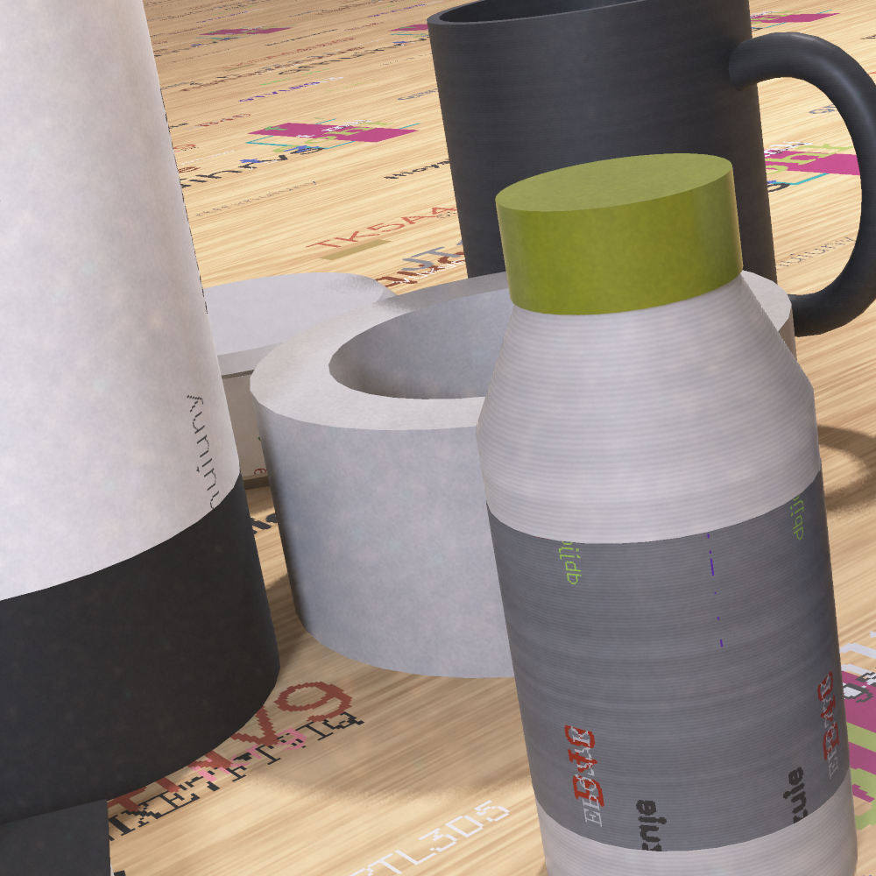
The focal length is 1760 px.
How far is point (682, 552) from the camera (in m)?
0.21
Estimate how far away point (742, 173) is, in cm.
40.6
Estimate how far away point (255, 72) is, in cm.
131.8
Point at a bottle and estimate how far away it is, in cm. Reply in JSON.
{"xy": [661, 536], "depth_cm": 21.4}
